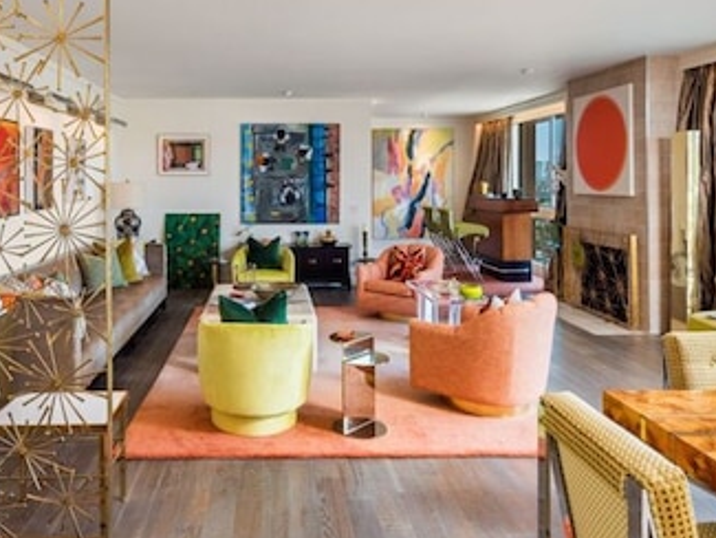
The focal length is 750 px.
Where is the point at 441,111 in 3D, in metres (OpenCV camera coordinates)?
(1.34, -2.58, 12.47)

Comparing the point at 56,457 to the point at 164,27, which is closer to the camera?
the point at 56,457

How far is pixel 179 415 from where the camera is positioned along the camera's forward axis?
4.62m

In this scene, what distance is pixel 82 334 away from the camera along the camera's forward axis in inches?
170

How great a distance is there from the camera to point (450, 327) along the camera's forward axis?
4.93m

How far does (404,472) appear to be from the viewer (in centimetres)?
385

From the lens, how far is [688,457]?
1.97 metres

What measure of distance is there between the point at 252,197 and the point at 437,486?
23.0 feet

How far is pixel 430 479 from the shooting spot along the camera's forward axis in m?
3.77

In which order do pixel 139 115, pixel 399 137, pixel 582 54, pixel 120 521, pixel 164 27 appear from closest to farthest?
pixel 120 521
pixel 164 27
pixel 582 54
pixel 139 115
pixel 399 137

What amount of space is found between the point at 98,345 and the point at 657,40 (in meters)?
5.13

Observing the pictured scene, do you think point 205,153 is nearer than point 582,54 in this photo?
No

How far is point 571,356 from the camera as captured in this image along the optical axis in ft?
21.6

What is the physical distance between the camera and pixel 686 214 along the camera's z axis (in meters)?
6.98

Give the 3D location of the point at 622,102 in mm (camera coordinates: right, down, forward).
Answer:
(2586, -1644, 7687)

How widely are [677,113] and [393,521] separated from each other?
5.58 m

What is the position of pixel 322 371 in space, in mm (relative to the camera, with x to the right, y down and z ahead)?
(-285, 796, 5818)

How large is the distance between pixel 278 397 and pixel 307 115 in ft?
21.5

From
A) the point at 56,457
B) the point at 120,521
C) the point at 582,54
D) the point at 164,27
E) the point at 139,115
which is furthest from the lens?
the point at 139,115

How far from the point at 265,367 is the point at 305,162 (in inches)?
250

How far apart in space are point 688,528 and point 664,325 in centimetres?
657

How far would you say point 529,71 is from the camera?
8122 millimetres

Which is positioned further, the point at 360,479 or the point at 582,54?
the point at 582,54
